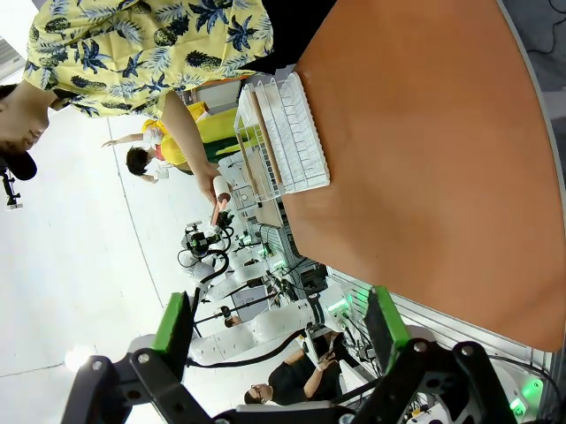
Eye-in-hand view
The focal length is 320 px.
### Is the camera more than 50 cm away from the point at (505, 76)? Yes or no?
no

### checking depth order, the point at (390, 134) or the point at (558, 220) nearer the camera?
the point at (558, 220)

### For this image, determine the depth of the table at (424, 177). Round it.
about 47 cm

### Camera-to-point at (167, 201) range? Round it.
about 456 cm

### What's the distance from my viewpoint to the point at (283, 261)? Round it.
about 241 cm

